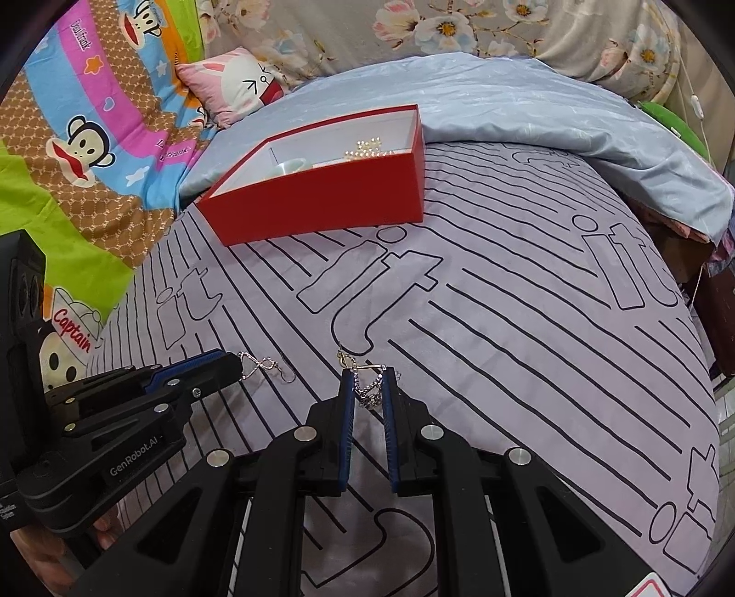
[request] Give the depth of the spot at pixel (351,250) relative to the camera.
[reply] 23.2 centimetres
[request] The spot at pixel (472,358) is how far from the camera?
[reply] 15.3 centimetres
[request] How far apart are the spot at pixel (478,160) and the spot at pixel (324,478) in real space, point to point?
[reply] 34.1 centimetres
[request] Are the camera and the spot at pixel (324,478) separated by more than 15 centimetres? True or false?
[reply] False
[request] Which one is more in the foreground, the spot at pixel (579,163) or the spot at pixel (274,186)?
[reply] The spot at pixel (274,186)
